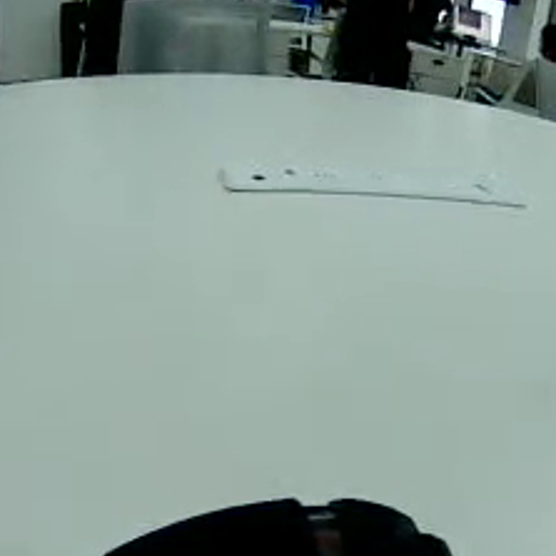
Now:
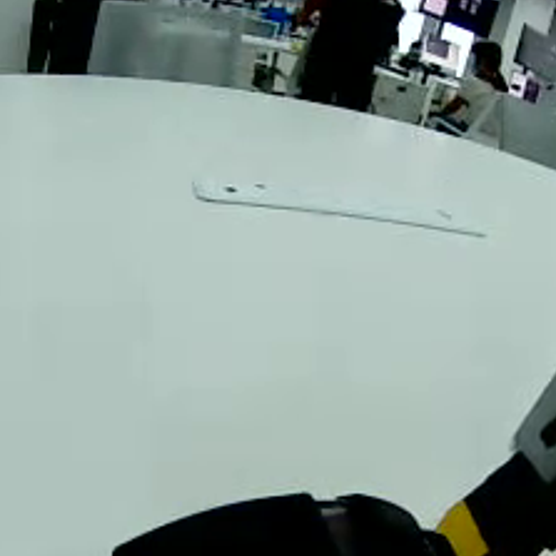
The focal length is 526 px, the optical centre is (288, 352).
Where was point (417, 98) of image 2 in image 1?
[455, 71]
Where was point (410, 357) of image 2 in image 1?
[447, 338]
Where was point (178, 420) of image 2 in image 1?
[203, 417]
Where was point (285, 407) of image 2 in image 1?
[314, 398]
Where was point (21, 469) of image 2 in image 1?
[46, 475]
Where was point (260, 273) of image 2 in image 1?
[291, 260]
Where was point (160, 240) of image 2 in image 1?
[189, 235]
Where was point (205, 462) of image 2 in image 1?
[230, 459]
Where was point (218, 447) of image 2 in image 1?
[244, 443]
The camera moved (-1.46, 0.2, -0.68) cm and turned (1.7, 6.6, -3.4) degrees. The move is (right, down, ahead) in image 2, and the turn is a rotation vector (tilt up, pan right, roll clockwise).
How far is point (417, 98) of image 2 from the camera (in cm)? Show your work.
Match in image 1: (455, 71)
Lens distortion: too large to triangulate
Depth ≈ 314.5 cm
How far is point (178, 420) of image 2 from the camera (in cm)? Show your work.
Match in image 1: (203, 417)
Lens distortion: small
Without the rotation = (203, 417) rotated by (-1.7, -6.6, 3.4) degrees = (135, 428)
Parallax in x = 135 − 178 = -43 px
Pixels from centre = 135 − 288 = -153 px
Depth = (focal length × move right − pixels from centre × move ahead) ÷ parallax = (526 × (-1.46) − (-153) × (-0.68)) ÷ (-43) = (-767.96 − 104.04) ÷ (-43) = -872 ÷ (-43) = 20.3 cm
